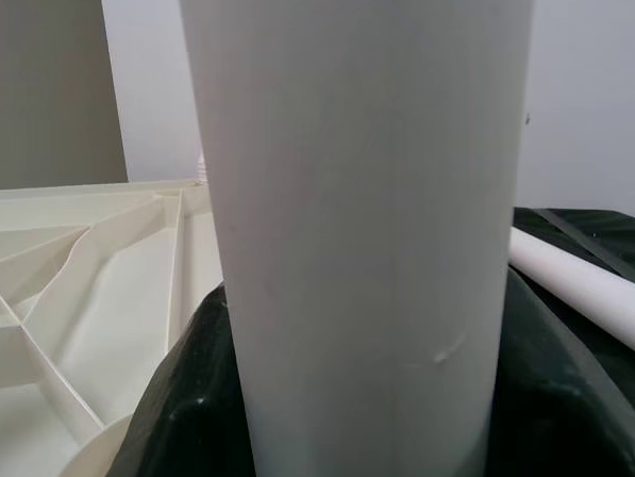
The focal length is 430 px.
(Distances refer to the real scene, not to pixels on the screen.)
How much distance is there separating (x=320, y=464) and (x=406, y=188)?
1.52 inches

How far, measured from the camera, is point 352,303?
5.3 centimetres

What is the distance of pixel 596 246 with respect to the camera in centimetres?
44.1

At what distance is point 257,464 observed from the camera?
0.063 metres

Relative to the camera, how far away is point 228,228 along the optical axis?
57 mm

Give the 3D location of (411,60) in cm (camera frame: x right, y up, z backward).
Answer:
(1.1, 2.0, -4.9)

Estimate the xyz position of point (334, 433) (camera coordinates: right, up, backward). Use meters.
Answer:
(0.002, -0.026, -0.057)

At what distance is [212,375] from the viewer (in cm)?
5.7

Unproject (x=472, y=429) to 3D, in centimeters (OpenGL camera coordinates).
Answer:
(2.1, -2.6, -5.8)

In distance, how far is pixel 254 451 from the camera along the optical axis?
0.062 metres

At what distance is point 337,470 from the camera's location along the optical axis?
58 millimetres

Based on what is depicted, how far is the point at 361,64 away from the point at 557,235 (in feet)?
1.571

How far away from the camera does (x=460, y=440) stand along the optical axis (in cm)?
5.8

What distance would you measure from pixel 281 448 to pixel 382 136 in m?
0.044

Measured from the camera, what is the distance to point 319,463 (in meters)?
0.059

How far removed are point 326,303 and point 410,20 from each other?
0.112 feet
